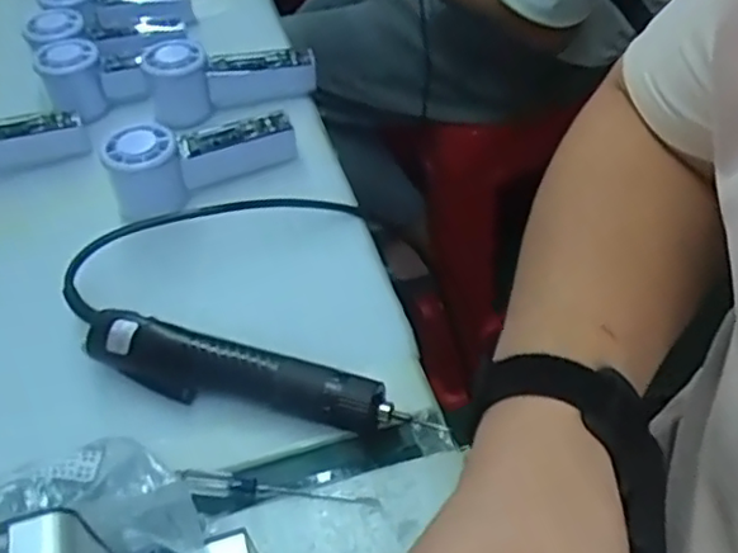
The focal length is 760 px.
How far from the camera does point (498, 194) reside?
3.452ft

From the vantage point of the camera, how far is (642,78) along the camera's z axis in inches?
14.58

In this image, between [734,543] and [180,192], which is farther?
[180,192]

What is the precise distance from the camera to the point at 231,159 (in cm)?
62.3

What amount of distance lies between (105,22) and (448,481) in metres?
0.600

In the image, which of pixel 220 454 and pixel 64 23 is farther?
pixel 64 23

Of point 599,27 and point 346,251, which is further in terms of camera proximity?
point 599,27

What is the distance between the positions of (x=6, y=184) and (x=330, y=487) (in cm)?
42.1

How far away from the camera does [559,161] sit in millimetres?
402

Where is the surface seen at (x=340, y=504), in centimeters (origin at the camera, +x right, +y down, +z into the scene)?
(-1.6, 12.9, 43.0)

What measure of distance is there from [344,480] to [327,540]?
0.130 feet

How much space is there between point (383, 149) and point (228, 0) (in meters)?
0.312

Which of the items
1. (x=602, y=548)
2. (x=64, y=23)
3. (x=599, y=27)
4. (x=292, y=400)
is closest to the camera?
(x=602, y=548)

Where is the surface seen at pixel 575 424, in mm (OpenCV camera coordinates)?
(76, 54, 280)

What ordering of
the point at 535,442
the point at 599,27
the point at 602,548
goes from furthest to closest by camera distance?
the point at 599,27 > the point at 535,442 > the point at 602,548

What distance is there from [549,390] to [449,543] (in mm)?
79

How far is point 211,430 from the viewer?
476 mm

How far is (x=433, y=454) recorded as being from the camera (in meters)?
0.449

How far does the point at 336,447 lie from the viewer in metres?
0.464

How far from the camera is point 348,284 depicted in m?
0.590

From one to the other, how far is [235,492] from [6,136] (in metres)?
0.407

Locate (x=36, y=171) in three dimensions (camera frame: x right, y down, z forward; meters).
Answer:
(-0.294, -0.093, 0.671)

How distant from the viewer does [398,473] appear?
440mm
